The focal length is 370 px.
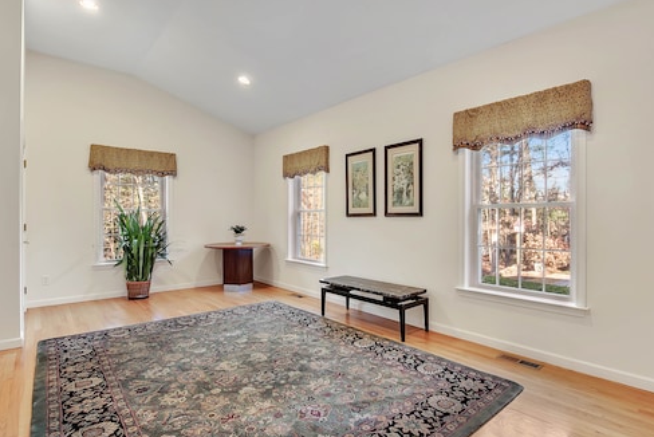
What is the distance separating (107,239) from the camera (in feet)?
18.2

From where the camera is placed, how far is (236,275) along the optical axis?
5914 millimetres

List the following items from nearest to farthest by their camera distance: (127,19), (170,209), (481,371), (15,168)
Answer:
(481,371) → (15,168) → (127,19) → (170,209)

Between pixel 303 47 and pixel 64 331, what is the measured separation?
3.84 m

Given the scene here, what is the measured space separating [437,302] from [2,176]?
417cm

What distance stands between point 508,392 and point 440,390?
0.45 m

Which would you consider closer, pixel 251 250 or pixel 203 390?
pixel 203 390

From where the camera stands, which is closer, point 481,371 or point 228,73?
point 481,371

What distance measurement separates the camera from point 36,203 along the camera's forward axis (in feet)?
16.4

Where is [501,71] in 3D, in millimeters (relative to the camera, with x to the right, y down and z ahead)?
(1534, -1283, 3197)

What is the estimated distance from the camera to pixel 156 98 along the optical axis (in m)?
5.87

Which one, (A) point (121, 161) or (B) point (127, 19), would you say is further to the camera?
(A) point (121, 161)

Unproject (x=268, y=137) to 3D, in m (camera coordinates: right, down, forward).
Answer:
(-0.98, -1.39, 6.41)

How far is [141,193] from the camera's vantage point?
584 centimetres

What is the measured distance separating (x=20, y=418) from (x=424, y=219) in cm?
343

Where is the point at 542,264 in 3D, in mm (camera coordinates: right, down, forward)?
(1798, 385, 3046)

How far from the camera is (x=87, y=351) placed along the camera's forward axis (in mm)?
3320

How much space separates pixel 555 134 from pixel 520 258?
1.06 meters

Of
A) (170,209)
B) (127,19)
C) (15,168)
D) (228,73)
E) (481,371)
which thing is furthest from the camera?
(170,209)

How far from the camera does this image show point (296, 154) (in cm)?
563

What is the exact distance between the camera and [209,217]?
6.40 metres

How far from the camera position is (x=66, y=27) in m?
4.31

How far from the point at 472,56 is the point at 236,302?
4081mm
